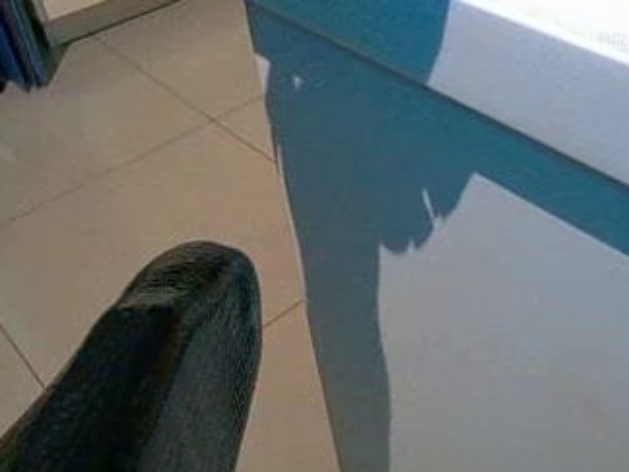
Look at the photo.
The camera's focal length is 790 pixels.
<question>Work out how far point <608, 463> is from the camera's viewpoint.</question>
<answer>The camera is 30.5 centimetres from point <608, 463>.</answer>
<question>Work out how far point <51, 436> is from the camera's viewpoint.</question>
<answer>The camera is 6.6 centimetres from point <51, 436>.</answer>
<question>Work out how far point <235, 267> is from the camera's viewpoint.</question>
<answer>The camera is 9.5 centimetres from point <235, 267>.</answer>
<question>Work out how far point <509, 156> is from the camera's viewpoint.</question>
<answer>The camera is 25.9 centimetres from point <509, 156>.</answer>
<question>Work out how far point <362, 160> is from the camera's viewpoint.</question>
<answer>The camera is 35.2 centimetres from point <362, 160>.</answer>
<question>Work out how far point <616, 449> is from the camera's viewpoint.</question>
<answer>The camera is 29.5 centimetres from point <616, 449>.</answer>
